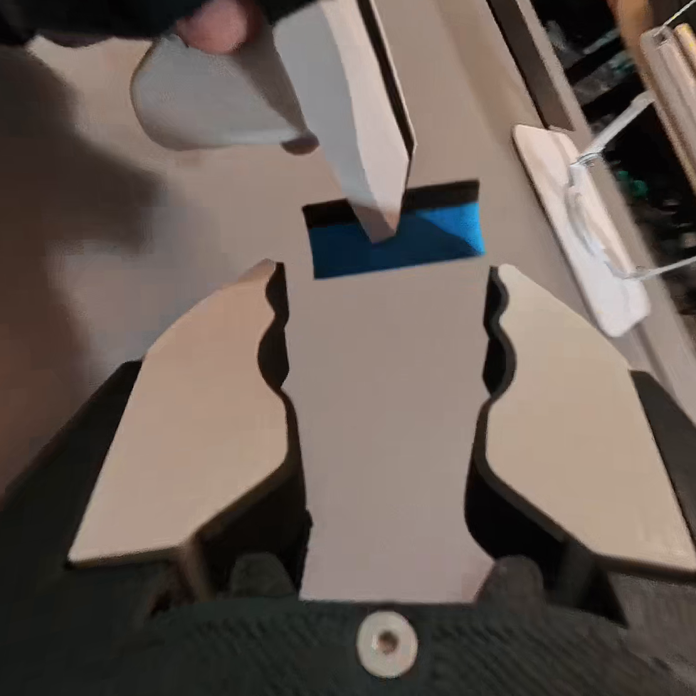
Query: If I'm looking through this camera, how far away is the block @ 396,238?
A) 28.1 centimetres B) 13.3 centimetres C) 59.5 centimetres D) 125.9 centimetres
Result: B)
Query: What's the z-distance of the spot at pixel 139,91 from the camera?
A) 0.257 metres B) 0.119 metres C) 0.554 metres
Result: B)
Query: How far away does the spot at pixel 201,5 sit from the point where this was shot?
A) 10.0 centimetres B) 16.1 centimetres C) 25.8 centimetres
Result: A)
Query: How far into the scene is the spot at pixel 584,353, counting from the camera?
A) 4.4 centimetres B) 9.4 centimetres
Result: B)
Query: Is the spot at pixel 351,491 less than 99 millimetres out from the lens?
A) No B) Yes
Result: A)
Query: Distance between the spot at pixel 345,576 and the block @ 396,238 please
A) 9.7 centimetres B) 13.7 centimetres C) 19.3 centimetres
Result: B)
